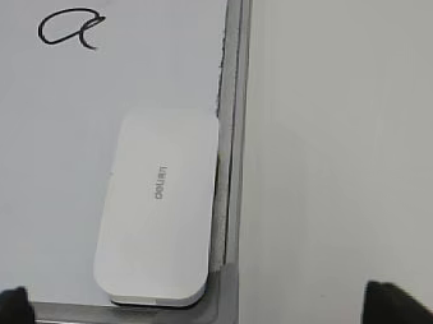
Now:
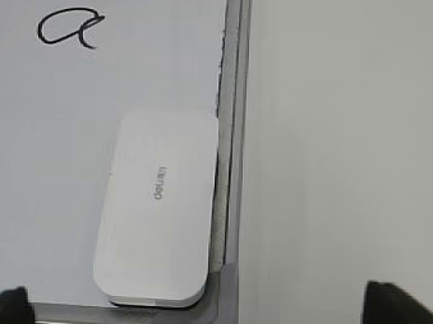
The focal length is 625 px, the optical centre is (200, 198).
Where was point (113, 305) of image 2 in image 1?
[113, 304]
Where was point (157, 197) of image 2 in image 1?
[158, 196]
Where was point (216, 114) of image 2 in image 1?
[216, 114]
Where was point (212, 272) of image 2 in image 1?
[212, 271]
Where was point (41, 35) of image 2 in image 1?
[42, 35]
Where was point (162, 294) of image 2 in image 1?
[163, 293]
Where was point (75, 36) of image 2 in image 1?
[76, 36]
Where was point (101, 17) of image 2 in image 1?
[102, 17]
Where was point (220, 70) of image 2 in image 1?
[220, 71]
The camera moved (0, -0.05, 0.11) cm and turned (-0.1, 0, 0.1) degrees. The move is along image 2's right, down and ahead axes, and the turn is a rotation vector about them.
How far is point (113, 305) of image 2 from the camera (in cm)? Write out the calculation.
Match in image 1: (113, 304)
Lens distortion: small
Corrected for the turn = (113, 304) rotated by (0.1, 0, -0.1) degrees = (113, 303)
Disparity in y = 303 − 305 = -2 px, too small to triangulate
Depth by eye ≈ 34.3 cm
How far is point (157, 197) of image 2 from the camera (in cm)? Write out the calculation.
Match in image 1: (158, 196)
Lens distortion: small
Corrected for the turn = (158, 196) rotated by (0.1, 0, -0.1) degrees = (158, 195)
Disparity in y = 195 − 197 = -2 px, too small to triangulate
Depth by eye ≈ 35.7 cm
